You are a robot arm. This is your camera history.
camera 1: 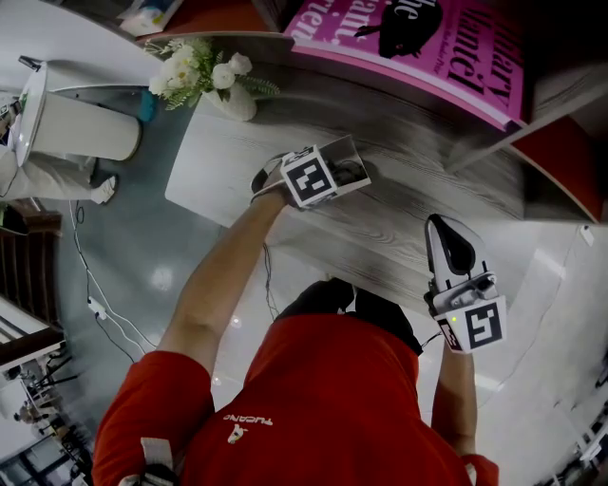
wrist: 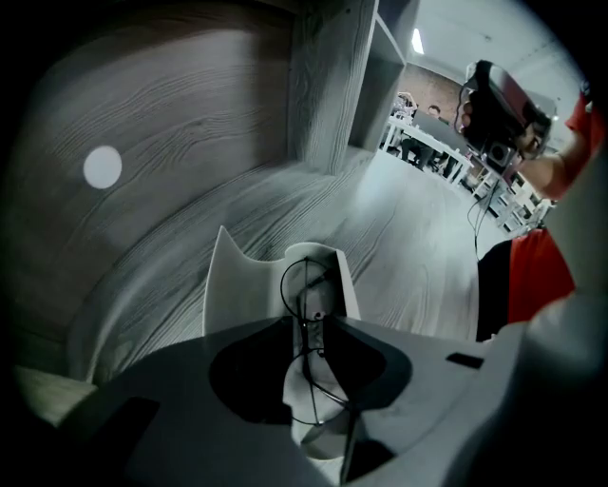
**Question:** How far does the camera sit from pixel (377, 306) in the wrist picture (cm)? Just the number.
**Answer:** 13

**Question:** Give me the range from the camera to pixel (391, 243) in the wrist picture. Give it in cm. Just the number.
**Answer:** 17

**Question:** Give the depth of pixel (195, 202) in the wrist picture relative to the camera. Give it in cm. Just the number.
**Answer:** 18

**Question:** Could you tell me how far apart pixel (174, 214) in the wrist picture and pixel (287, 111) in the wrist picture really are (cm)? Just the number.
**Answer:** 26

